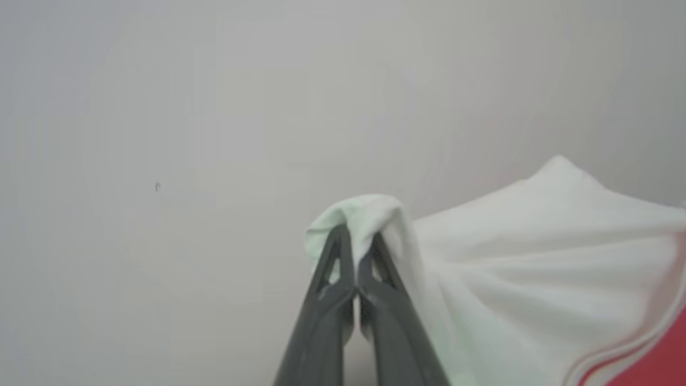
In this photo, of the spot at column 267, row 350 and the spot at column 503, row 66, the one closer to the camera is the spot at column 503, row 66.
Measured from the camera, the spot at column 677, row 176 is 46.4 centimetres away.
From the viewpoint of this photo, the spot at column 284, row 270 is 44.0 centimetres away.
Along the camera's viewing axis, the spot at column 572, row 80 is 44.0 centimetres out.
